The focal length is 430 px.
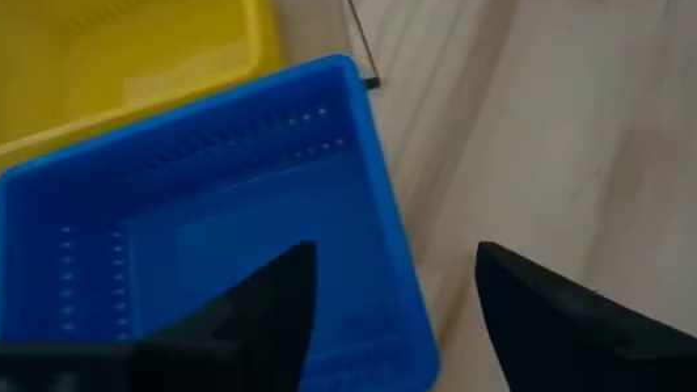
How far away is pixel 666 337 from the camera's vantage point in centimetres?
6.0

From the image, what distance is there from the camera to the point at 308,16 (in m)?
0.239

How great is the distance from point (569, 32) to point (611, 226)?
16.7cm

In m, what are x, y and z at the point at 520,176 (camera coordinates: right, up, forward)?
(0.137, 0.016, 0.331)

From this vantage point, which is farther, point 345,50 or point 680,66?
point 680,66

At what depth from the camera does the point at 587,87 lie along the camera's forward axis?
335mm

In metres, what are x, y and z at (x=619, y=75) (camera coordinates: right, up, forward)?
(0.218, 0.097, 0.331)

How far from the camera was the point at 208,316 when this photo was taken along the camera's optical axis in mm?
67

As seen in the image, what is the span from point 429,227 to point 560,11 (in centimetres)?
22.0

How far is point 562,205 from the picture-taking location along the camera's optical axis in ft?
1.044

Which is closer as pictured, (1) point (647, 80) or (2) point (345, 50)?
(2) point (345, 50)

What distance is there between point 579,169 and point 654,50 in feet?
0.388

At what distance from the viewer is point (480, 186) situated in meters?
0.336

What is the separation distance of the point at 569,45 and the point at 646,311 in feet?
0.712

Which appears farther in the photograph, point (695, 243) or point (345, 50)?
point (695, 243)

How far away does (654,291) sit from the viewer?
0.951ft

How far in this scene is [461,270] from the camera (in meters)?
0.325
